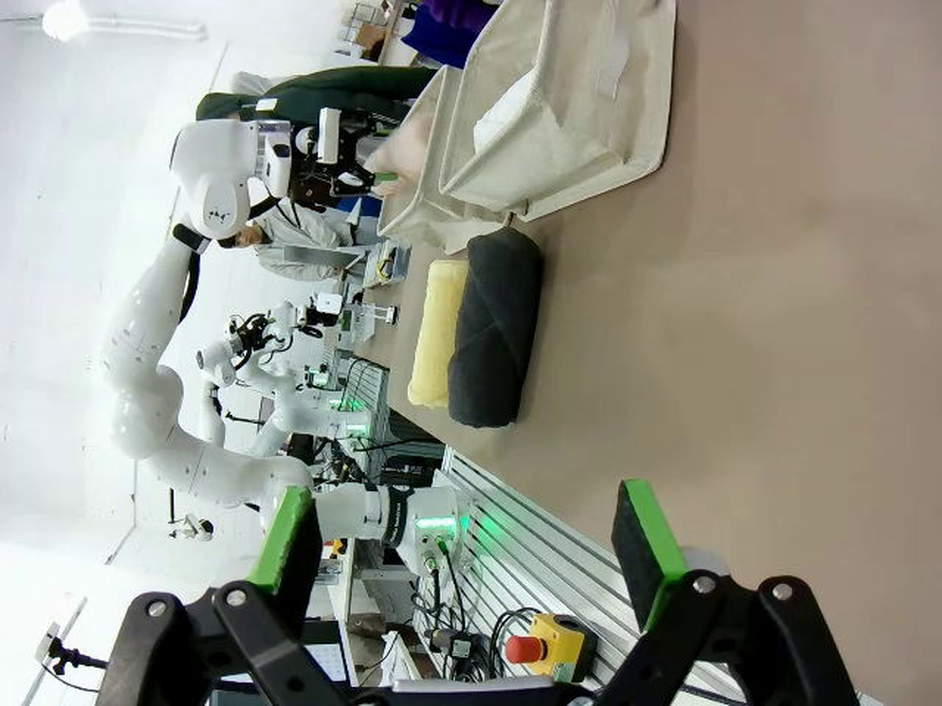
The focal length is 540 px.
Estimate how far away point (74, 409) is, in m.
4.129
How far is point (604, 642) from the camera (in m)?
0.594
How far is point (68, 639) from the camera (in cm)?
257.5
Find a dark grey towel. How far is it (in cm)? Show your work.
Position in the image: (498, 309)
Edges: (479, 425), (511, 228)
Size in pixels = √((511 - 479)² + (425 - 228)²) = 200 px
Actual size ≈ 21.7 cm
Distance from the camera = focal length × actual size / size in pixels = 540 × 21.7 / 200 = 58.6 cm
